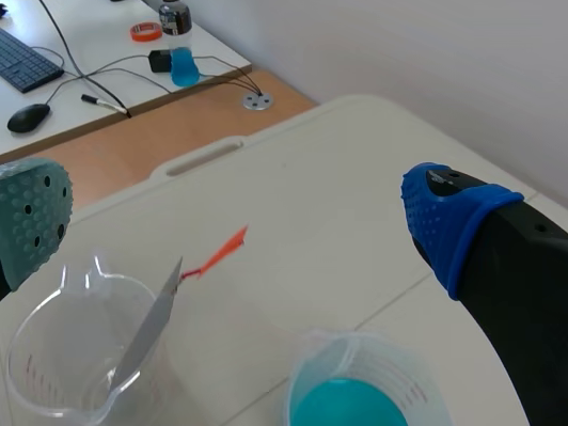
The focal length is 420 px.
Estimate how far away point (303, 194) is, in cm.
46.5
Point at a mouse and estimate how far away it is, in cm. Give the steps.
Position in the image: (28, 119)
Opposite edges: (9, 131), (47, 105)
Size in pixels = √((47 − 9)² + (131 − 105)²) = 46 px
Real size ≈ 9.6 cm
Distance from the camera = focal length × real size ÷ size in pixels = 420 × 9.6 ÷ 46 = 87.7 cm
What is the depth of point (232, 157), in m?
0.510
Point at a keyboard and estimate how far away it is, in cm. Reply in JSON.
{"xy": [18, 63], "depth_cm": 108.5}
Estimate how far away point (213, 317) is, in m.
0.361
